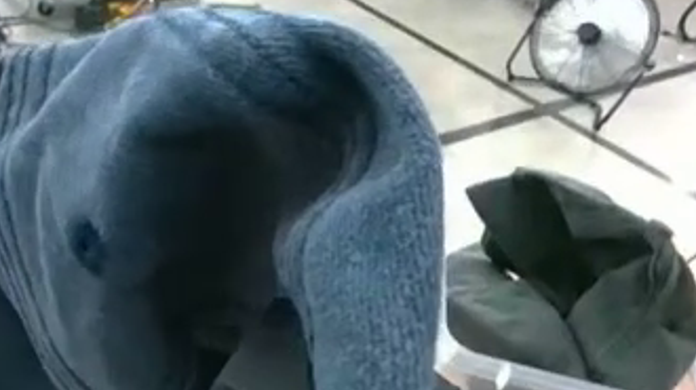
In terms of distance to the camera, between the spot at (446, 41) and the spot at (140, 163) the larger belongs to the spot at (446, 41).
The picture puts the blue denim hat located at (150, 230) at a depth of 12 cm.
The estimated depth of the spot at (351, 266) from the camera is 8 cm.
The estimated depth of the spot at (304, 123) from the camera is 10 cm.
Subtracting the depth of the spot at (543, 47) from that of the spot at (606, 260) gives -283 cm.
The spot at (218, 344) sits 13 cm from the camera.
